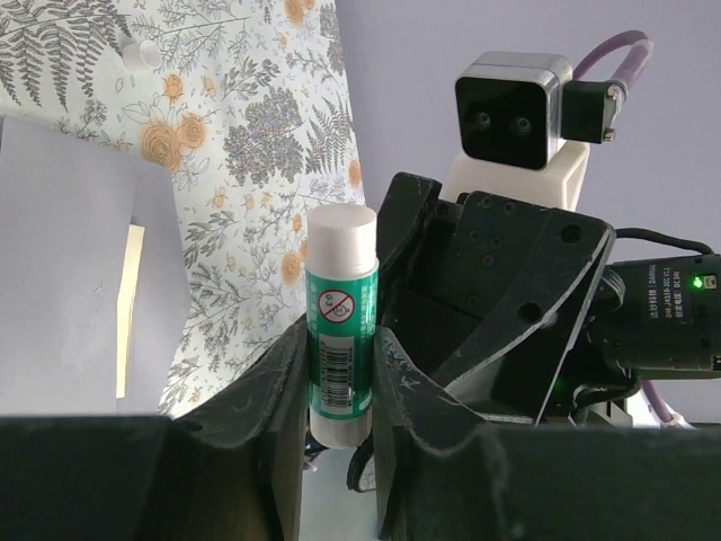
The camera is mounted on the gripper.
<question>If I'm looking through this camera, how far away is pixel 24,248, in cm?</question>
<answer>29.4</answer>
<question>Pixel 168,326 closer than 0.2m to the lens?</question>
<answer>no</answer>
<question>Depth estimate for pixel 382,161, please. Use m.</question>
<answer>0.752</answer>
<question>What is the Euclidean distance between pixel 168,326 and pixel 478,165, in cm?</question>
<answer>29.7</answer>
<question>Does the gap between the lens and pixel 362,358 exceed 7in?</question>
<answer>no</answer>
